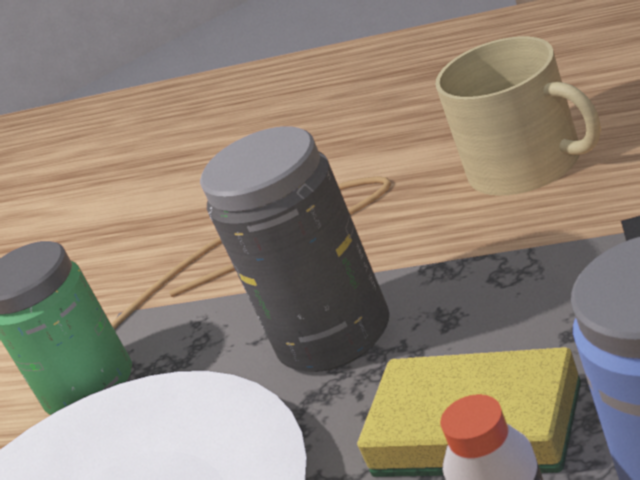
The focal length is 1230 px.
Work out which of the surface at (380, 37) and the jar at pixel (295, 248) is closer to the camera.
The jar at pixel (295, 248)
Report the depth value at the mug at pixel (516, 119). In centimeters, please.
87.2 centimetres
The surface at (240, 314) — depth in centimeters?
90.3 centimetres
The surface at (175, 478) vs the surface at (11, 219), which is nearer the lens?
The surface at (175, 478)
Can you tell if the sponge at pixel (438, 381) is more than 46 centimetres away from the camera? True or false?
True
